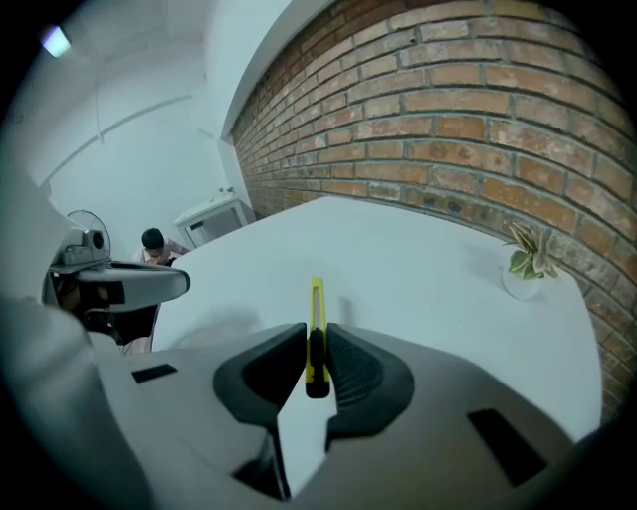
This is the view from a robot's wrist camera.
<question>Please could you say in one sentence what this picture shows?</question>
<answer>A wide-angle view shows a gripper holding a yellow and black utility knife above a white table beside a brick wall.</answer>
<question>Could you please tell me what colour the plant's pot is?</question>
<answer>White</answer>
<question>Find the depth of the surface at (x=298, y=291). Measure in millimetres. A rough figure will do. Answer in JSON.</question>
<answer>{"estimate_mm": 211}</answer>
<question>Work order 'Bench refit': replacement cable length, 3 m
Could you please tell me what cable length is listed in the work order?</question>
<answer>3 m</answer>
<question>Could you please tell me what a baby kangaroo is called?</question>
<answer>A baby kangaroo is called a joey.</answer>
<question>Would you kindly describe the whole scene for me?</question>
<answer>A gripper with black fingers is holding a yellow and black utility knife over a white table. A small potted plant stands on the right side of the table, next to a brick wall. In the background on the left, a person with dark hair can be seen in a white room, near a piece of robotic-looking equipment.</answer>
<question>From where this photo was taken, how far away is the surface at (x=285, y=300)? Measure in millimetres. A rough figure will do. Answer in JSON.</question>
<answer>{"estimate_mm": 200}</answer>
